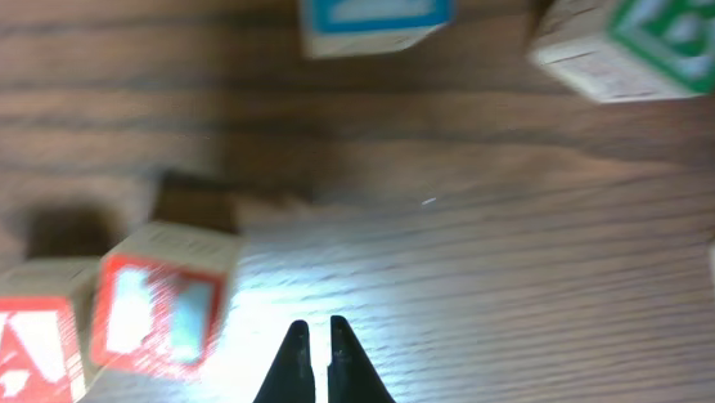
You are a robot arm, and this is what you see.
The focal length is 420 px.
The displacement from the fingertips to the cube at (17, 323) in the end-effector frame is seven centimetres left, zero centimetres up and one centimetre forward.
